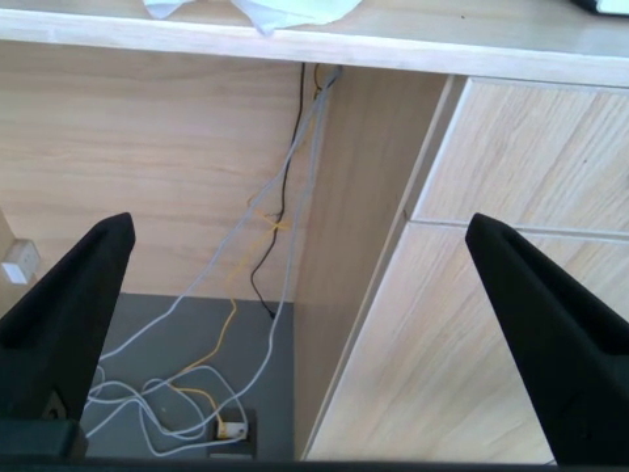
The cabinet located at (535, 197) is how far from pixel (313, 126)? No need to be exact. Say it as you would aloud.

four hundred ninety-five millimetres

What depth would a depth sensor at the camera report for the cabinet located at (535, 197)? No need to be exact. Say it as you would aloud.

three hundred eighty millimetres

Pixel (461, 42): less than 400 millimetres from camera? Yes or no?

yes

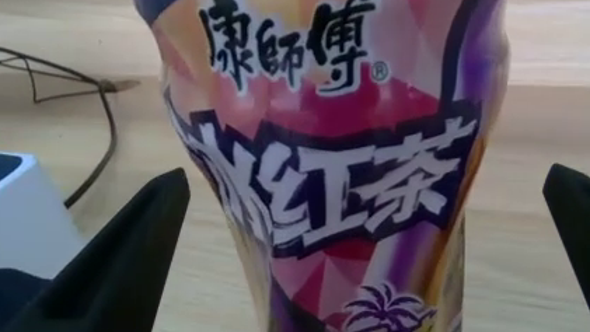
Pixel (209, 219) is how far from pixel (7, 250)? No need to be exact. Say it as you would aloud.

one hundred two millimetres

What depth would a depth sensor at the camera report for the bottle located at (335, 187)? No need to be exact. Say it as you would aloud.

sixty-three millimetres

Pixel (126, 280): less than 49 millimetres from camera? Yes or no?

no

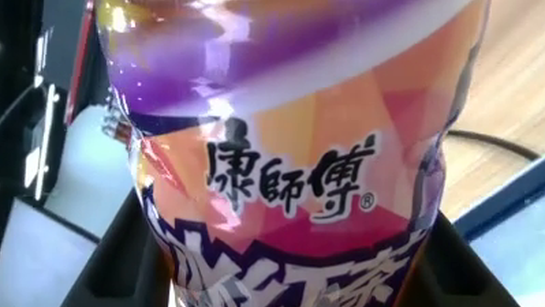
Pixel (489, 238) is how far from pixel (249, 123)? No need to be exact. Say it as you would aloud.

one hundred fifty-two millimetres

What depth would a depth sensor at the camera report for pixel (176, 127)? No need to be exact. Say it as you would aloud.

sixty-five millimetres

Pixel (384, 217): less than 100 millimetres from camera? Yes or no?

yes

